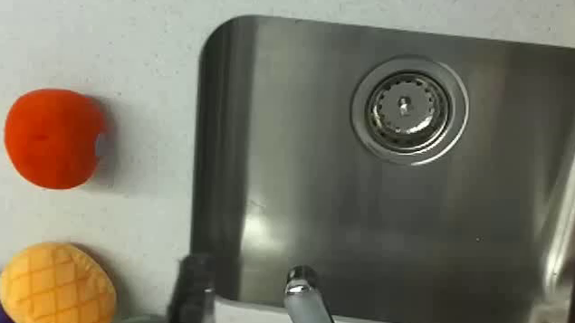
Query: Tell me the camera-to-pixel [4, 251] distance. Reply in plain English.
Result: About 62 cm.
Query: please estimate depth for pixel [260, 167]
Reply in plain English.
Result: It's about 60 cm away.
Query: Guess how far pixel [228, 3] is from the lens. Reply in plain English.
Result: 52 cm or so.
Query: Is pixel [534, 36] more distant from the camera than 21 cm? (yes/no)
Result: yes
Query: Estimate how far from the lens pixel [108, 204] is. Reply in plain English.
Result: 59 cm.
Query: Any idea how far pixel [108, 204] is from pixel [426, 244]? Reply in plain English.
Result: Roughly 29 cm.
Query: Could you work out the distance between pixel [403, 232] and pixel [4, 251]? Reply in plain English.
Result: Estimated: 38 cm.
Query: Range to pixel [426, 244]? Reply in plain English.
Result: About 61 cm from the camera.
